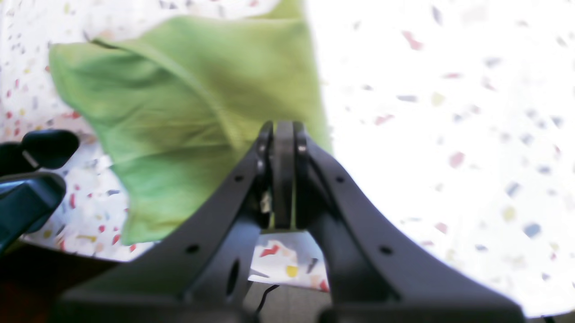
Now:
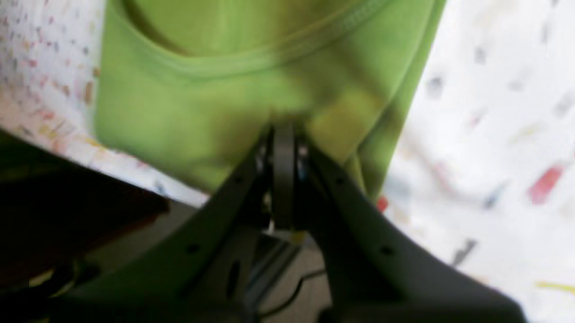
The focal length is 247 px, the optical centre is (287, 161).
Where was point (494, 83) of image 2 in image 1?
hidden
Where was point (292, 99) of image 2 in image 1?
hidden
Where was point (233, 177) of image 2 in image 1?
on the gripper
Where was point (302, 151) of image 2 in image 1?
on the gripper
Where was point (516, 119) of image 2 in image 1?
hidden
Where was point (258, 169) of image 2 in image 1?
on the gripper
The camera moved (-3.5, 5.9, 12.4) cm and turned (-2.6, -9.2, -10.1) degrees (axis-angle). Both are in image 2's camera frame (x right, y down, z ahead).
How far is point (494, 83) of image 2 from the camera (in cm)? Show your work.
Same point in image 1: hidden, so can't triangulate
Depth by eye ≈ 10.0 cm
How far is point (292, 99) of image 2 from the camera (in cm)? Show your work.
Same point in image 1: hidden, so can't triangulate
Depth by eye ≈ 12.6 cm
